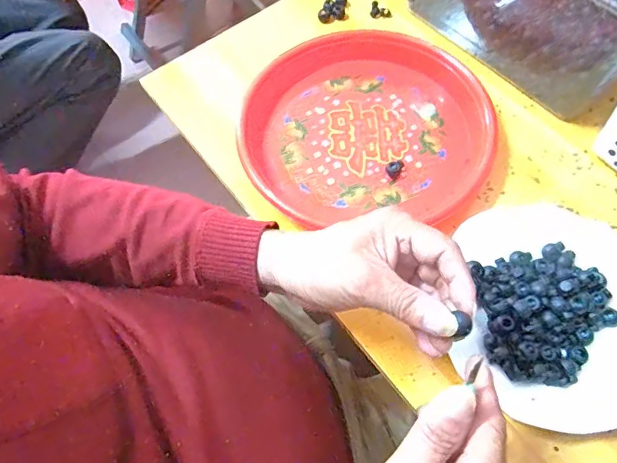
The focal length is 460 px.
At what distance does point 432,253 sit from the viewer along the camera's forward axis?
0.950 ft

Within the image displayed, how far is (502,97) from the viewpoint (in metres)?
0.502

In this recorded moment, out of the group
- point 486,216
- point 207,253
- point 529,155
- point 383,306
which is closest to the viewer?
point 383,306

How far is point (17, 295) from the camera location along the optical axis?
23.0 cm

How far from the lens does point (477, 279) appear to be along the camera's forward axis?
15.66 inches

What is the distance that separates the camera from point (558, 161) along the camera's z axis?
18.39 inches

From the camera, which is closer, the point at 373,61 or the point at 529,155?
the point at 529,155

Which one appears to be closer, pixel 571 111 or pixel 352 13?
pixel 571 111

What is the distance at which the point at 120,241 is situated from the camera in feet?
1.090

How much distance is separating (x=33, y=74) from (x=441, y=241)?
0.792m

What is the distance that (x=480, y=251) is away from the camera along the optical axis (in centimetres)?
41.0

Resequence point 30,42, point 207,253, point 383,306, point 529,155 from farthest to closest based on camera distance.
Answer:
point 30,42
point 529,155
point 207,253
point 383,306

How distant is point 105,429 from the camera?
8.96 inches

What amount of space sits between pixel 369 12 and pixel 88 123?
59.9 centimetres

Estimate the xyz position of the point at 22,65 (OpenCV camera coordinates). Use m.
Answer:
(-0.477, -0.276, 0.776)

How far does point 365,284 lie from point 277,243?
0.068 meters

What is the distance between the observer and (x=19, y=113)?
813mm

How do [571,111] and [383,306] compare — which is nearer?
[383,306]

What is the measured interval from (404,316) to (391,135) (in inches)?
10.09

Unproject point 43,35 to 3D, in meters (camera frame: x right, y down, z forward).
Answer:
(-0.462, -0.342, 0.812)

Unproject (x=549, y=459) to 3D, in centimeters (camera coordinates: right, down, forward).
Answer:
(18.2, 17.2, 34.8)

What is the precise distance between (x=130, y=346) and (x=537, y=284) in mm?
317

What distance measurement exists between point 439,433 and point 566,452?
175 millimetres
